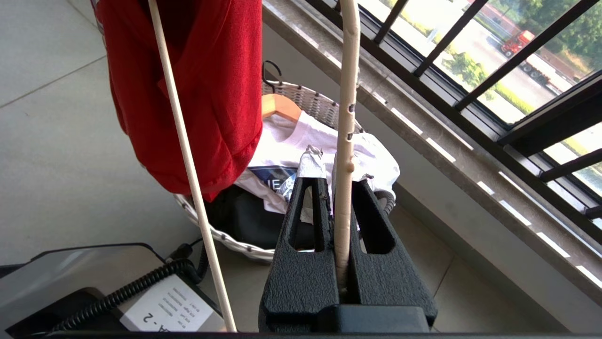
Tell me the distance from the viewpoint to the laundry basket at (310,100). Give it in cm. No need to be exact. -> 64 cm.
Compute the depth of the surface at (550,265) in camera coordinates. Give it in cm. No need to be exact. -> 76 cm.
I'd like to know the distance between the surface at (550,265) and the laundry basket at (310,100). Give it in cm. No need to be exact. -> 72 cm.
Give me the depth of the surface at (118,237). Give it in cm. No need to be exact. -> 73 cm.
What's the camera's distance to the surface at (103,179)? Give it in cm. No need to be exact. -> 77 cm.
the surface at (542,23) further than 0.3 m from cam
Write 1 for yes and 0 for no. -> 1
